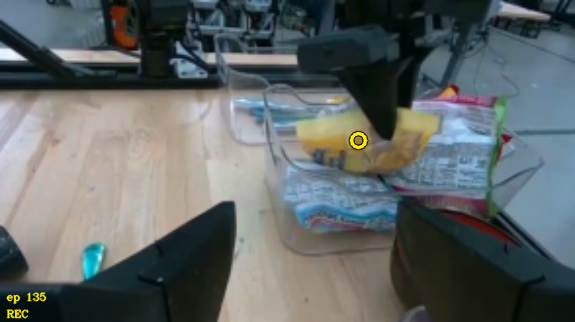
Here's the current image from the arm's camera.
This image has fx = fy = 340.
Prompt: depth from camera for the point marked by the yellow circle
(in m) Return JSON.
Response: {"estimate_m": 0.31}

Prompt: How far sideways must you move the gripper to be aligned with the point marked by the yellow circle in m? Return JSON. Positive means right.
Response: {"right_m": 0.06}

